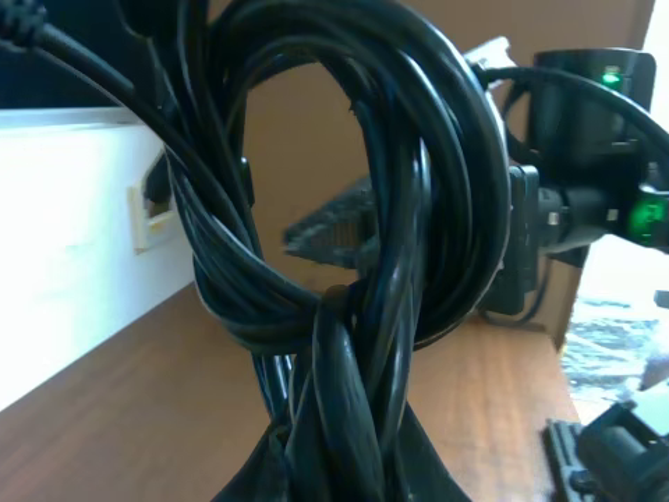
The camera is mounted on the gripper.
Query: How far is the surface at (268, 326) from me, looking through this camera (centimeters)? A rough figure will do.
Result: The surface at (268, 326) is at a depth of 10 centimeters.
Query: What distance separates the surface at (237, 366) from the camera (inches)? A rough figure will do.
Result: In this image, the depth of the surface at (237, 366) is roughly 30 inches.
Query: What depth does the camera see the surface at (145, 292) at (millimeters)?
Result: Measured from the camera, the surface at (145, 292) is 924 millimeters away.
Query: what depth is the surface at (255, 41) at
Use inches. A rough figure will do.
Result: The depth of the surface at (255, 41) is 4 inches.
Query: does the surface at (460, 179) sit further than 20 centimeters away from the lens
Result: no
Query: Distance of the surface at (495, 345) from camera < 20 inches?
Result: no
